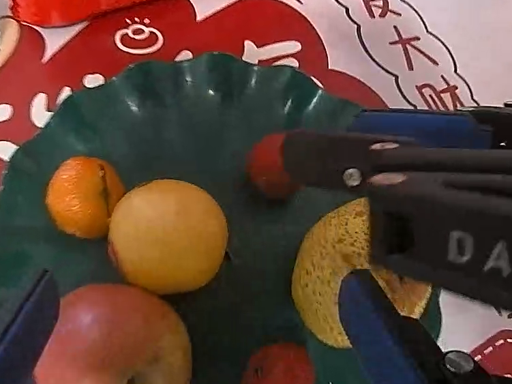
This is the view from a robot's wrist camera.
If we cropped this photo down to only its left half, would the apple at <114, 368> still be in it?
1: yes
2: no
1
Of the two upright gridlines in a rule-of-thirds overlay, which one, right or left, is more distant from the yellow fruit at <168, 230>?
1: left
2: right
2
